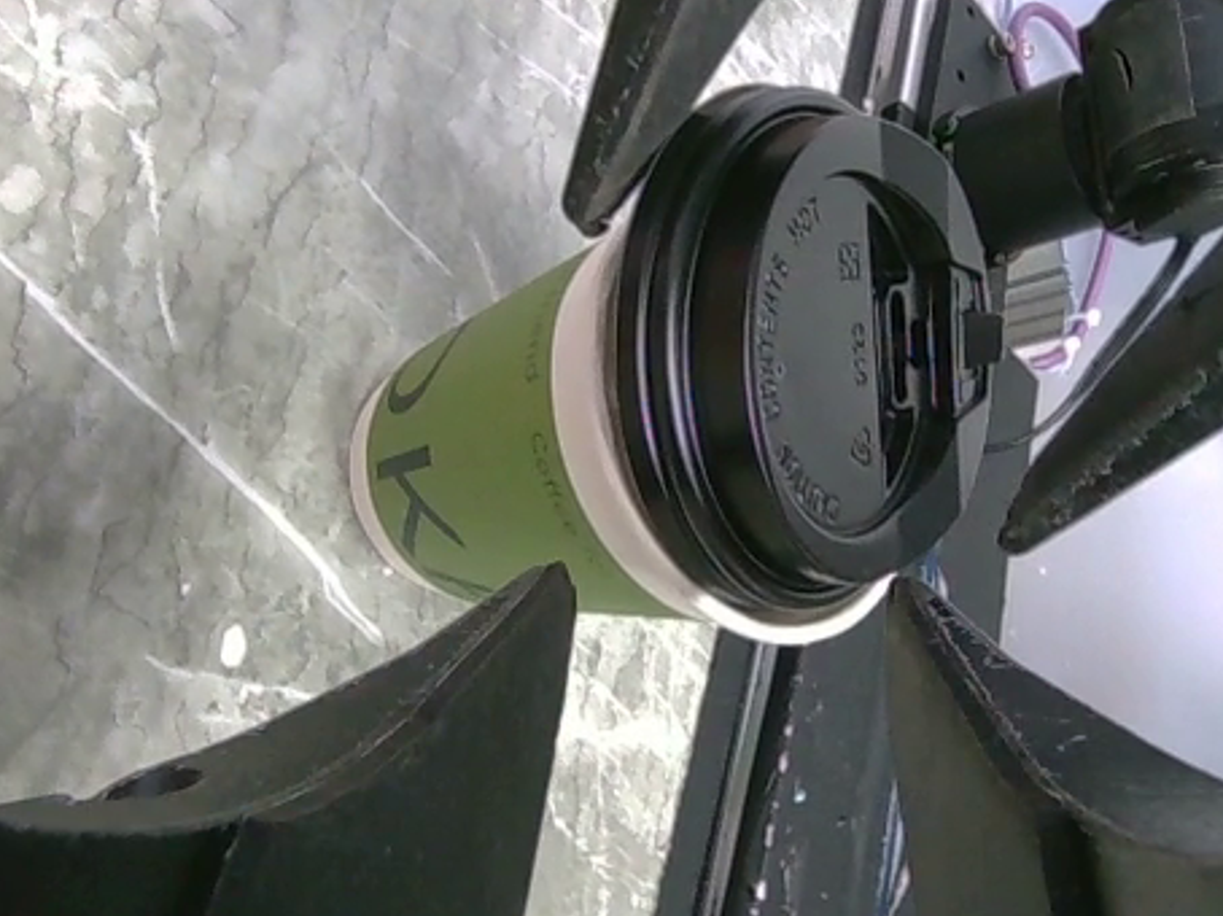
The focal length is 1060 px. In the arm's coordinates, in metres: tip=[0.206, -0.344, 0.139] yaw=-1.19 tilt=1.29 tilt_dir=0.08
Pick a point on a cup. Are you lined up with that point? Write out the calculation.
Cup: pixel (725, 410)
Going straight down, the gripper lands at: (330, 656)
Gap right in the picture ≈ -0.002 m
Gap up in the picture ≈ 0.027 m
Picture right, in the arm's axes = (cos(yaw), sin(yaw)) = (cos(-1.19), sin(-1.19)) = (0.372, -0.928)
Picture up, in the arm's axes = (-sin(yaw), cos(yaw)) = (0.928, 0.372)
Move = gap right × picture right + gap up × picture up = -0.002 × (0.372, -0.928) + 0.027 × (0.928, 0.372) = (0.024, 0.012) m
New position = tip + move = (0.206, -0.344) + (0.024, 0.012) = (0.230, -0.332) m
Distance to move = √(0.024² + 0.012²) = 0.027 m
Lined up (within 0.02 m)? 0.027 ≥ 0.02, so no
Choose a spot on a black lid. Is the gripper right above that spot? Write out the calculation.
Black lid: pixel (809, 338)
Going straight down, the gripper lands at: (330, 656)
Gap right in the picture ≈ 0.011 m
Gap up in the picture ≈ 0.042 m
Picture right, in the arm's axes = (cos(yaw), sin(yaw)) = (cos(-1.19), sin(-1.19)) = (0.372, -0.928)
Picture up, in the arm's axes = (-sin(yaw), cos(yaw)) = (0.928, 0.372)
Move = gap right × picture right + gap up × picture up = 0.011 × (0.372, -0.928) + 0.042 × (0.928, 0.372) = (0.043, 0.005) m
New position = tip + move = (0.206, -0.344) + (0.043, 0.005) = (0.249, -0.339) m
Distance to move = √(0.043² + 0.005²) = 0.043 m
Lined up (within 0.02 m)? 0.043 ≥ 0.02, so no
